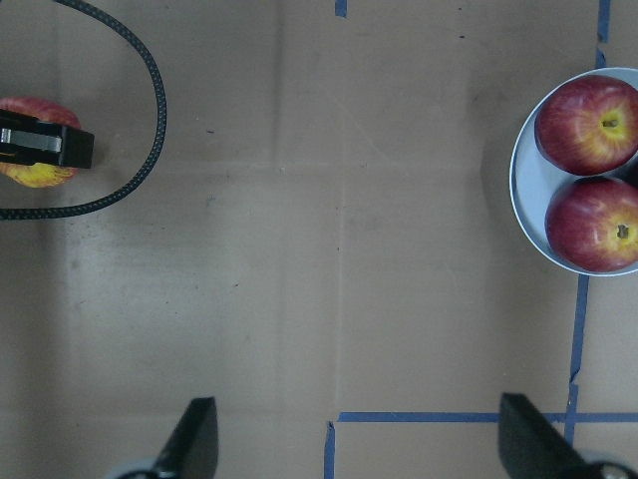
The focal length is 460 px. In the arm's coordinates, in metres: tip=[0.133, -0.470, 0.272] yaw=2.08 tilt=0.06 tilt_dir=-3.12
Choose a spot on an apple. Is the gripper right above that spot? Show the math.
Apple: at (585, 125)
Where the gripper would land: (328, 287)
Error right in the image ~ 0.196 m
Error up in the image ~ 0.131 m
Image right, in the arm's axes = (cos(yaw), sin(yaw)) = (cos(2.08), sin(2.08)) = (-0.487, 0.873)
Image up, in the arm's axes = (-sin(yaw), cos(yaw)) = (-0.873, -0.487)
Move = error right * image right + error up * image up = 0.196 * (-0.487, 0.873) + 0.131 * (-0.873, -0.487) = (-0.210, 0.107) m
New position = tip + move = (0.133, -0.470) + (-0.210, 0.107) = (-0.077, -0.363) m
Distance to move = sqrt((-0.210)**2 + 0.107**2) = 0.236 m
Lined up (within 0.02 m)? 0.236 >= 0.02, so no
